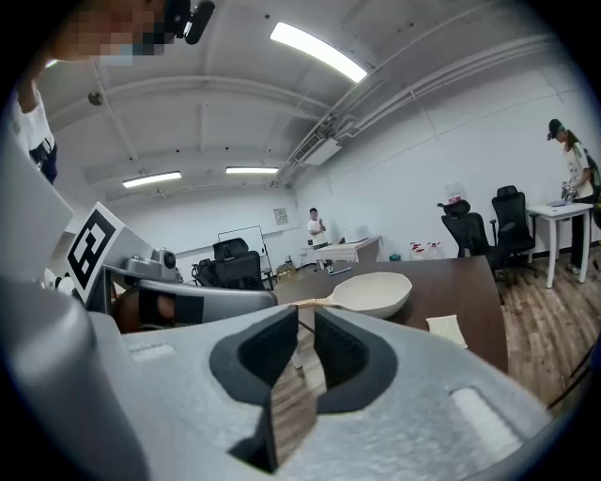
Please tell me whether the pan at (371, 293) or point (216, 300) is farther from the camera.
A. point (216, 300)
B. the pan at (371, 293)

B.

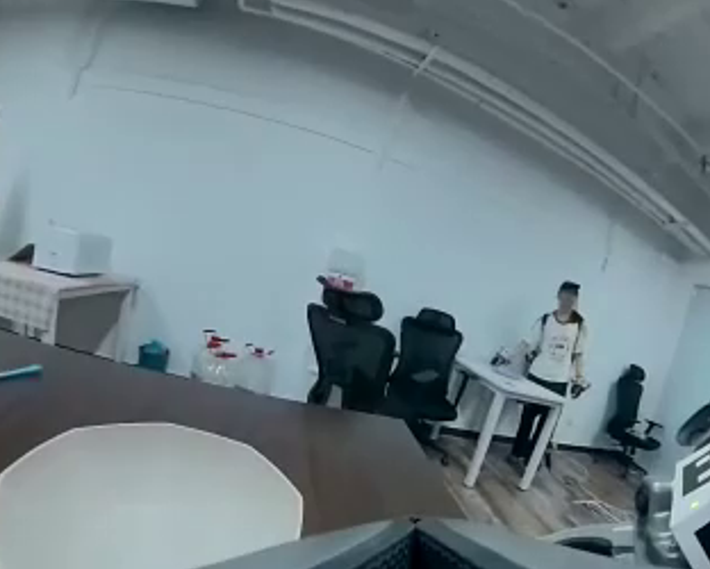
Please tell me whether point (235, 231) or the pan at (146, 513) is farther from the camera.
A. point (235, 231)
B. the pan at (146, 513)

A.

